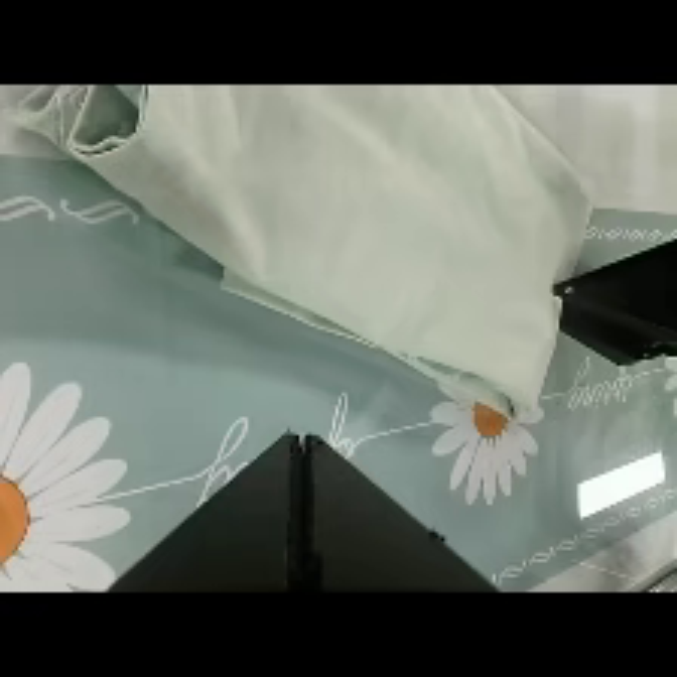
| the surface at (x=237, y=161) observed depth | 33.0 centimetres |
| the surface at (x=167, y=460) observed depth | 31.0 centimetres |
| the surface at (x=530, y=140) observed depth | 47.6 centimetres |
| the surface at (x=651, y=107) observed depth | 57.7 centimetres |
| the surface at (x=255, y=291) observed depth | 33.9 centimetres |
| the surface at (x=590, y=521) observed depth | 53.7 centimetres |
